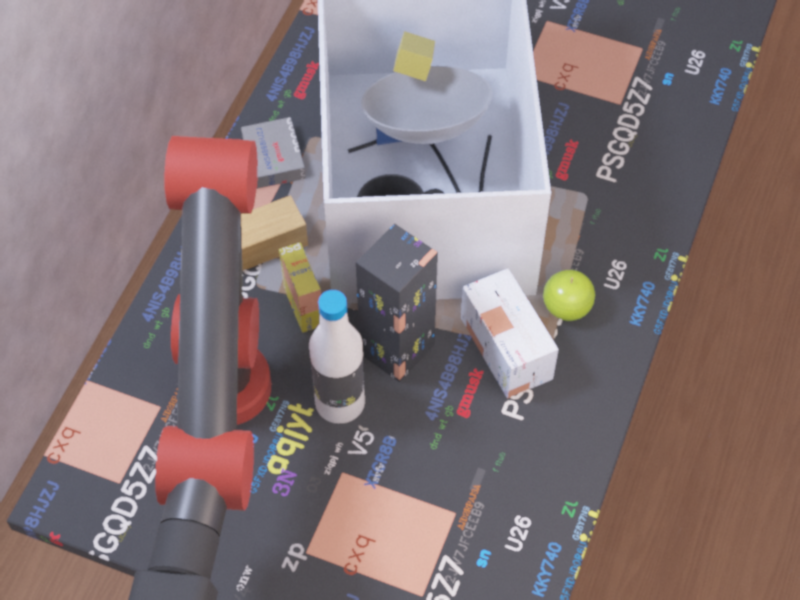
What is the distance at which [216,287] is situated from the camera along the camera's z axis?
1.547m

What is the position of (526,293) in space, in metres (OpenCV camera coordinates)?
(0.161, -0.008, 1.884)

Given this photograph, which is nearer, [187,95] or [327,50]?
[327,50]

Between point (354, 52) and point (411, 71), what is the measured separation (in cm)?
16.7

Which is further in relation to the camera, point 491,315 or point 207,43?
point 207,43

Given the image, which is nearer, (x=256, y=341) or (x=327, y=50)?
(x=256, y=341)

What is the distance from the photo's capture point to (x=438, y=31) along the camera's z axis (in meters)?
2.010

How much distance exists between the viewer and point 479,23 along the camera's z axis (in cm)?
200.1

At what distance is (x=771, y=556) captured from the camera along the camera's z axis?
2361 mm

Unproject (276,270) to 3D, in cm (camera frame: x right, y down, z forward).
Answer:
(-15.9, -3.8, 190.8)

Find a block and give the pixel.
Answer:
(414, 56)

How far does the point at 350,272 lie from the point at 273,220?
13.9 centimetres

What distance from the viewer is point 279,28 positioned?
2952 millimetres

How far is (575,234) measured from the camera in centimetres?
193.7

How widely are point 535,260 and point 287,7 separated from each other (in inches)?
52.77

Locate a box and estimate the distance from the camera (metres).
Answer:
[397,301], 1.662 metres

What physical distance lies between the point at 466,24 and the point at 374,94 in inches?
7.20

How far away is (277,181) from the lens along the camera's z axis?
1.973 m

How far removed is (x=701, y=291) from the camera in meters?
2.624
